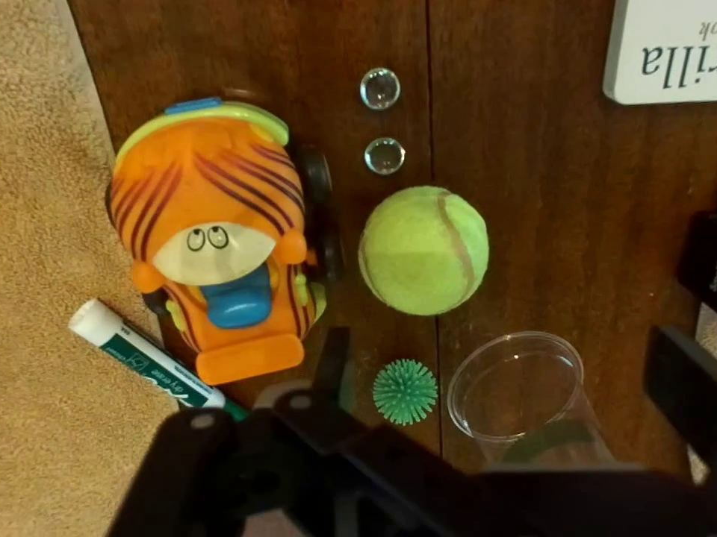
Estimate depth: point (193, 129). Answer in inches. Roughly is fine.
9 inches
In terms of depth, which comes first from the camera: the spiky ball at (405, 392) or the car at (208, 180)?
the car
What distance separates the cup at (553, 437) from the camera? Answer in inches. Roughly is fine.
11 inches
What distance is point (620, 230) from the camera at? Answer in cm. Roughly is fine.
31 centimeters
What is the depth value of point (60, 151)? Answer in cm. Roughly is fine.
25 centimeters
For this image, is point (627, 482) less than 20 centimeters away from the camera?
yes
